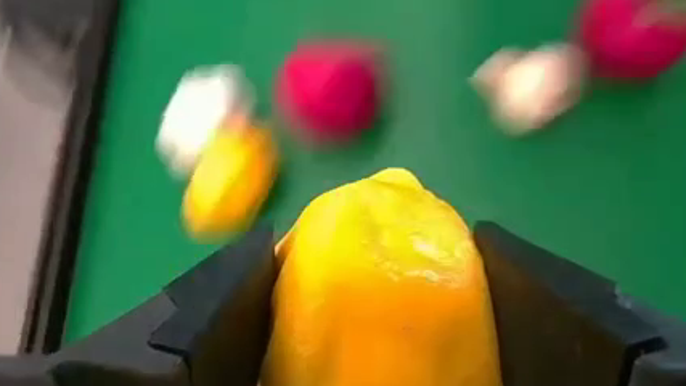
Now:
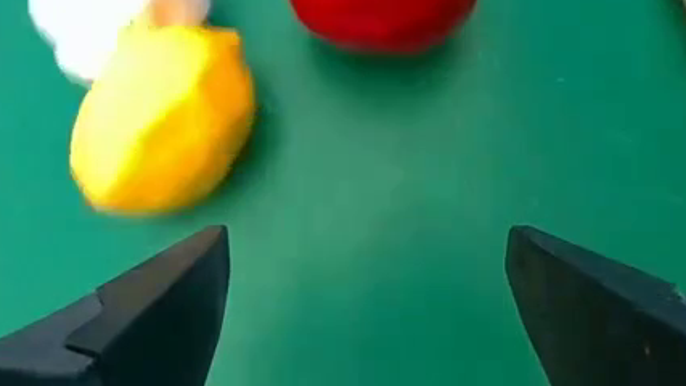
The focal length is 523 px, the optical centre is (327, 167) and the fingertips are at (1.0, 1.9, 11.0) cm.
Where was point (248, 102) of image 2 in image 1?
[272, 167]
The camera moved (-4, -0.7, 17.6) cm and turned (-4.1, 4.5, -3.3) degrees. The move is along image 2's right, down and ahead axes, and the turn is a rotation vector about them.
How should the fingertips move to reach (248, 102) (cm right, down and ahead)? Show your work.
Same point in image 1: (272, 167)
Lens distortion: small, but there's too little parallax to triangulate reliably
Depth by eye: about 17.5 cm
Right of the camera = (x - centre x) * depth / focal length = (248 - 327) * 17.5 / 523 = -2.6 cm
Down from the camera = (y - centre y) * depth / focal length = (102 - 167) * 17.5 / 523 = -2.2 cm
From the fingertips = (right, down, depth) - fingertips = (-2.6, -2.2, 17.5) - (1.0, 1.9, 11.0) = (-3.6, -4.1, 6.5) cm
Would closing now pinch that exact spot? no
